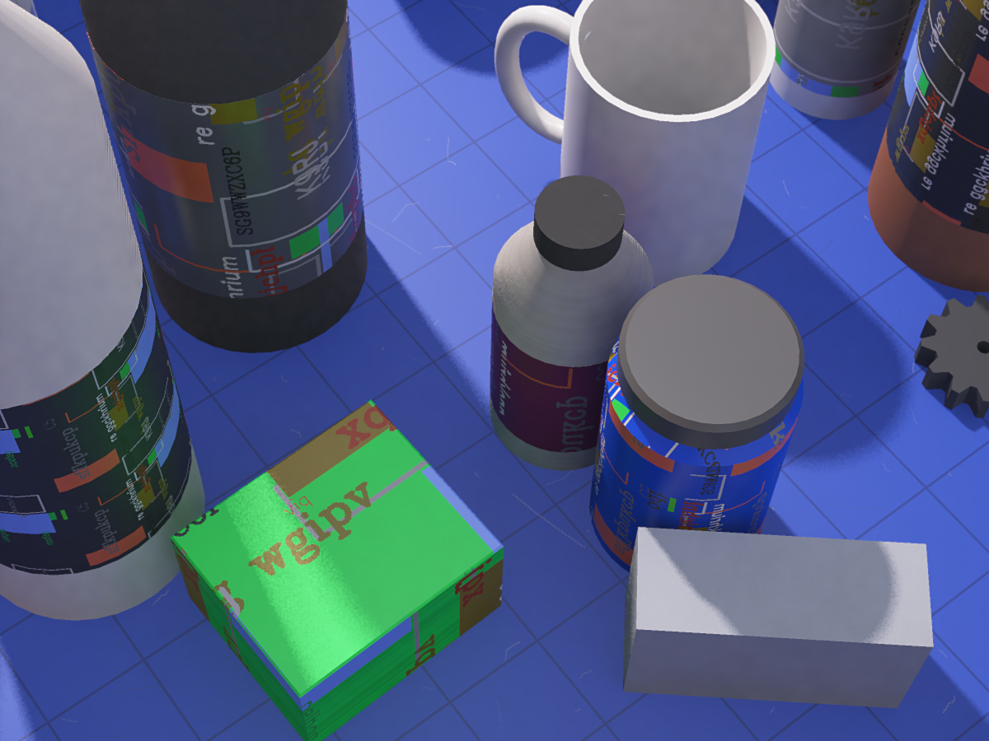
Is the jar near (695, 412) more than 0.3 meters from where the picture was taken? Yes.
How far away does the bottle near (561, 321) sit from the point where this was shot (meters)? 0.609 meters from the camera.
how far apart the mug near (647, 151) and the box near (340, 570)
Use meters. About 0.191 meters.
